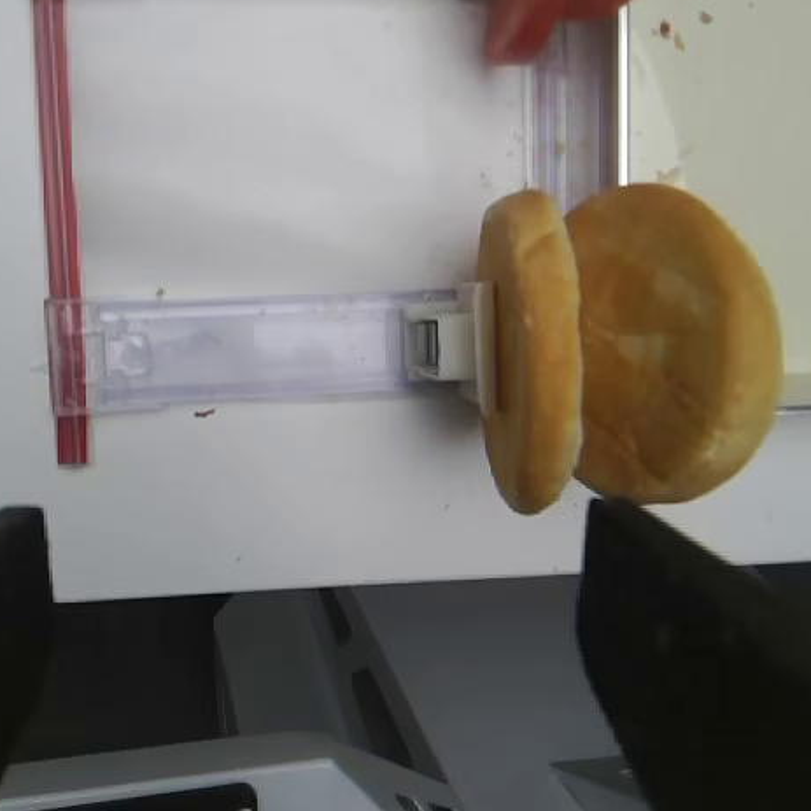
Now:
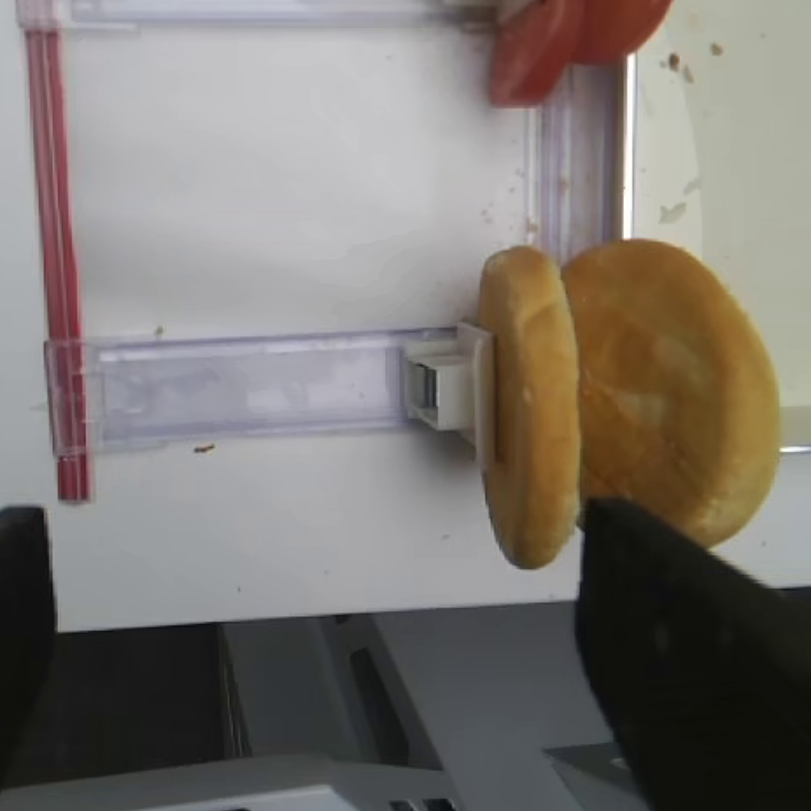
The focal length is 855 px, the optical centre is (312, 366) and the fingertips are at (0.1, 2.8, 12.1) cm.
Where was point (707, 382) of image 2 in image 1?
[707, 311]
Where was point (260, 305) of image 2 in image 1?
[261, 267]
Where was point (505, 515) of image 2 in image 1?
[506, 464]
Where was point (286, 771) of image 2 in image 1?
[287, 746]
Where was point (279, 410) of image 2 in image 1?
[280, 373]
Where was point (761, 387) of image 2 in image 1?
[761, 312]
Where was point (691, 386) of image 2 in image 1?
[691, 318]
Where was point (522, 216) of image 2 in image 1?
[520, 180]
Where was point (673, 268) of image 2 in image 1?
[671, 203]
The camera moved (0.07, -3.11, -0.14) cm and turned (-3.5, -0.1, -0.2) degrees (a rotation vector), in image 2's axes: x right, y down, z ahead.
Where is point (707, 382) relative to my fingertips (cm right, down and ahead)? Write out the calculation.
Match in image 1: (707, 311)
Lens distortion: small
Corrected for the turn = (707, 311) rotated by (3.5, 0.1, 0.2) degrees = (711, 260)
Shift in y = 260 - 382 = -122 px
Pixels from centre = 260 - 366 = -106 px
Depth = (focal length * move down - pixels from centre * move ahead) / shift = (855 * (-3.11) - (-106) * (-0.14)) / (-122) = (-2659.05 - 14.84) / (-122) = -2673.89 / (-122) = 21.9 cm
Right of the camera = (x - centre x) * depth / focal length = (707 - 312) * 21.9 / 855 = 10.1 cm
Down from the camera = (y - centre y) * depth / focal length = (382 - 366) * 21.9 / 855 = 0.4 cm
From the fingertips = (right, down, depth) - fingertips = (10.1, 0.4, 21.9) - (0.1, 2.8, 12.1) = (10.0, -2.4, 9.8) cm
Between the fingers? no
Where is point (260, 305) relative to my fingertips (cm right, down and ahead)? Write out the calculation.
Match in image 1: (261, 267)
Lens distortion: small
Corrected for the turn = (261, 267) rotated by (3.5, 0.1, 0.2) degrees = (262, 213)
Shift in y = 213 - 305 = -92 px
Pixels from centre = 213 - 366 = -153 px
Depth = (focal length * move down - pixels from centre * move ahead) / shift = (855 * (-3.11) - (-153) * (-0.14)) / (-92) = (-2659.05 - 21.42) / (-92) = -2680.47 / (-92) = 29.1 cm
Right of the camera = (x - centre x) * depth / focal length = (260 - 312) * 29.1 / 855 = -1.8 cm
Down from the camera = (y - centre y) * depth / focal length = (305 - 366) * 29.1 / 855 = -2.1 cm
From the fingertips = (right, down, depth) - fingertips = (-1.8, -2.1, 29.1) - (0.1, 2.8, 12.1) = (-1.9, -4.9, 17.0) cm
Between the fingers? no
